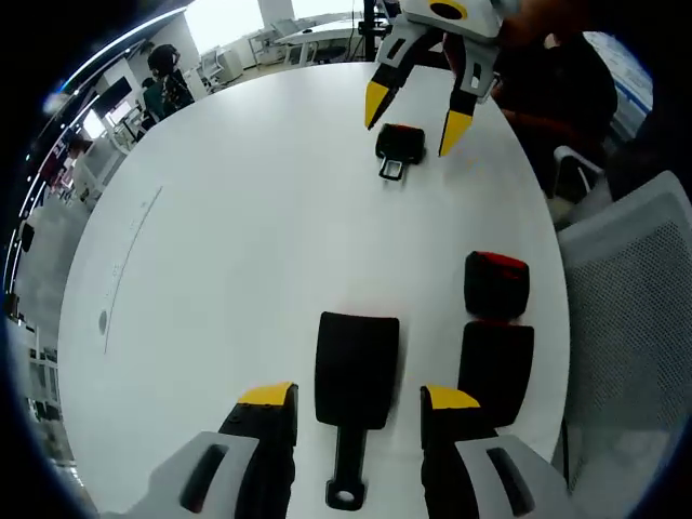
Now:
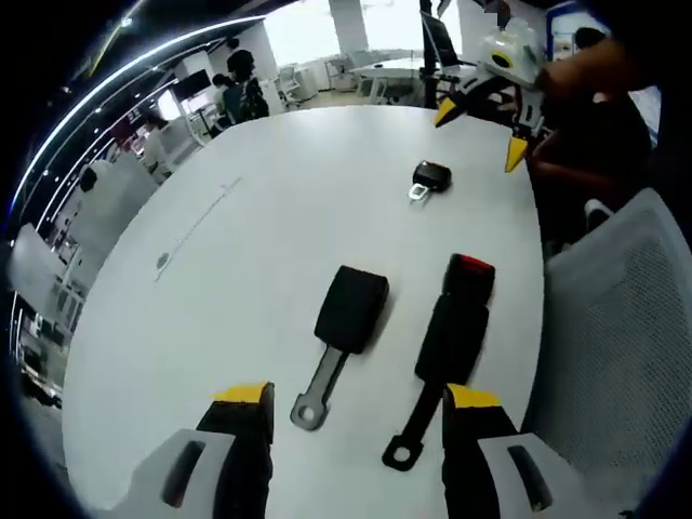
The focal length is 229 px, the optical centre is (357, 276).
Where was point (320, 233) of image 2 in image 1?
[273, 247]
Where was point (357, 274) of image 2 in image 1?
[352, 321]
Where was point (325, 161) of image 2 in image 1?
[259, 141]
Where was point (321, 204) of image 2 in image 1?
[264, 203]
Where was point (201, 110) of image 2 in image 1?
[125, 119]
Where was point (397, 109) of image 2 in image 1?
[333, 67]
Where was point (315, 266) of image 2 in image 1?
[279, 303]
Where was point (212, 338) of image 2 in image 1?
[186, 423]
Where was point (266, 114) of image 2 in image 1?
[188, 103]
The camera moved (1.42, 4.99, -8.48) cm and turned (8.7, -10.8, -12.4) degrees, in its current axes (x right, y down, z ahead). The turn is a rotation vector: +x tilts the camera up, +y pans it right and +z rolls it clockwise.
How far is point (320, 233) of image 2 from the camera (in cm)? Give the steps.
Match in image 1: (273, 247)
Lens distortion: small
With the camera's turn undone = (273, 247) rotated by (-8.7, 10.8, 12.4) degrees = (324, 270)
Disparity in y = 270 − 233 = 37 px
Pixels from centre = 270 − 276 = -6 px
Depth = (focal length × move down − pixels from centre × move ahead) / disparity = (229 × 4.99 − (-6) × (-8.48)) / 37 = (1142.71 − 50.88) / 37 = 1091.83 / 37 = 29.5 cm
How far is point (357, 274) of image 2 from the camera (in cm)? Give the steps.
Match in image 1: (352, 321)
Lens distortion: small
With the camera's turn undone = (352, 321) rotated by (-8.7, 10.8, 12.4) degrees = (382, 362)
Disparity in y = 362 − 274 = 88 px
Pixels from centre = 362 − 276 = 86 px
Depth = (focal length × move down − pixels from centre × move ahead) / disparity = (229 × 4.99 − 86 × (-8.48)) / 88 = (1142.71 − (-729.28)) / 88 = 1871.99 / 88 = 21.3 cm
